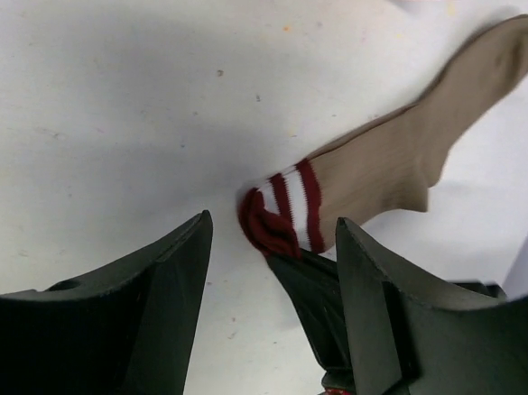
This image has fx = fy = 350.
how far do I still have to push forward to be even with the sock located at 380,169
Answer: I'd say 10.2 centimetres.
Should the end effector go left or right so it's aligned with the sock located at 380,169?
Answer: Easy: right.
